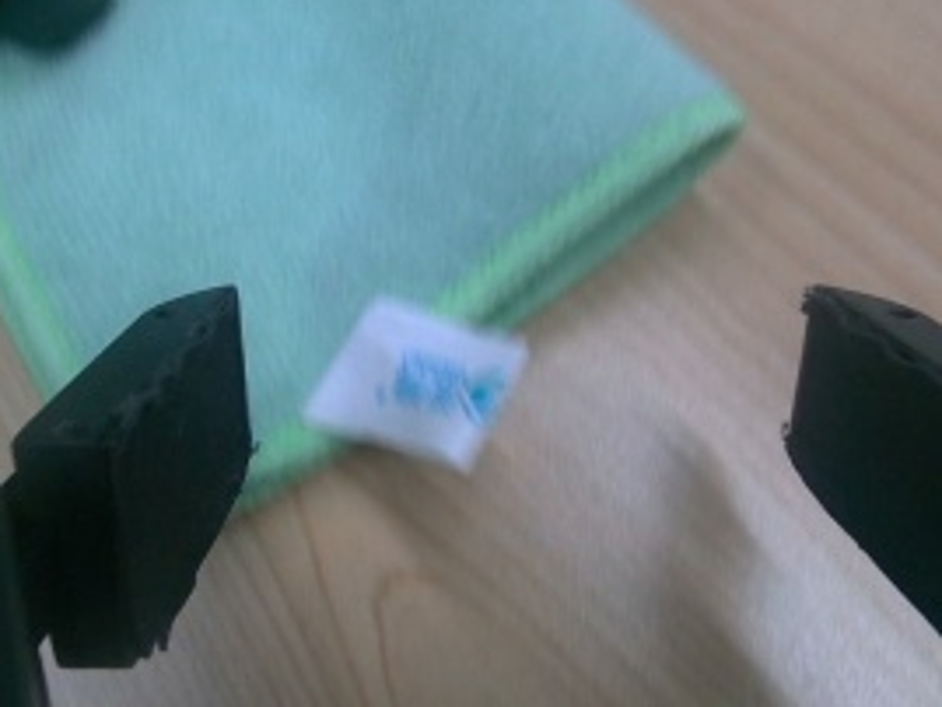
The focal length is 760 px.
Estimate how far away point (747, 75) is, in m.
0.160
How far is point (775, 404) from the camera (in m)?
0.130
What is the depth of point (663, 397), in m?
0.132
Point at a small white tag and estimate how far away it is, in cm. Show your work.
Pixel: (421, 376)
Endpoints: (336, 358), (497, 408)
Span in the image = sqrt((497 - 336)**2 + (408 - 358)**2) = 169 px
Real span ~ 2.8 cm
Depth = focal length * real span / span in the image = 760 * 2.8 / 169 = 12.6 cm
